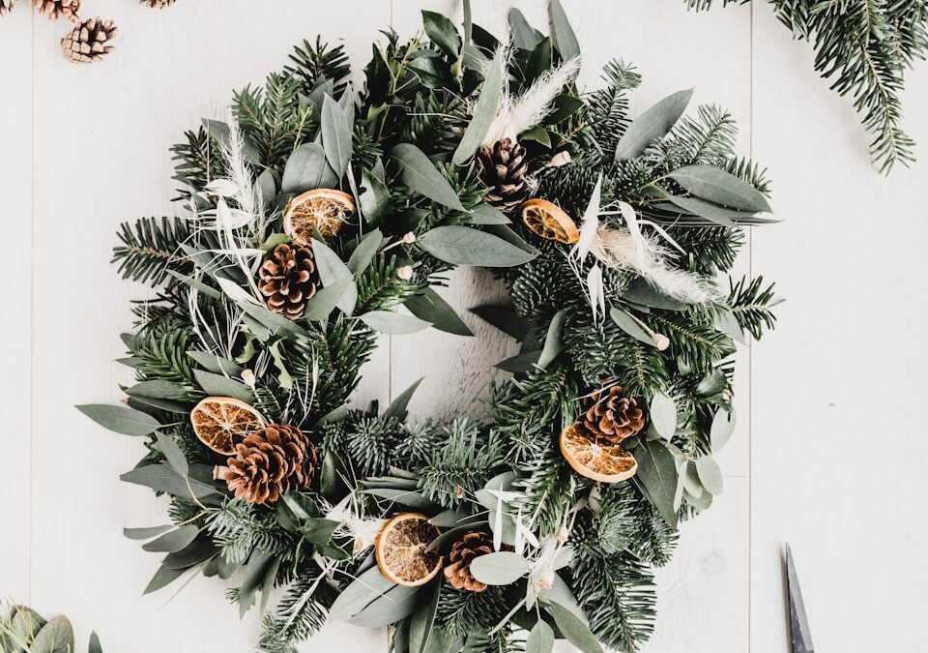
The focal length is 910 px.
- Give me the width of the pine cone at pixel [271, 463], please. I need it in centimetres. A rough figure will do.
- approx. 4 cm
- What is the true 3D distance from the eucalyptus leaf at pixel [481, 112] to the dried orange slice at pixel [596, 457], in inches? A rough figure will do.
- approx. 9 in
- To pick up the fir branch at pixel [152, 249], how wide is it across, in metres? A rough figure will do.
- approx. 0.05 m
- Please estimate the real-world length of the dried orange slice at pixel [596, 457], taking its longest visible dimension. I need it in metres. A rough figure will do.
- approx. 0.05 m
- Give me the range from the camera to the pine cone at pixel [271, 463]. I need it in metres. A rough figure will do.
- approx. 0.60 m
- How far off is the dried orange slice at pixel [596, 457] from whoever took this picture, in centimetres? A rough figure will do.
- approx. 61 cm
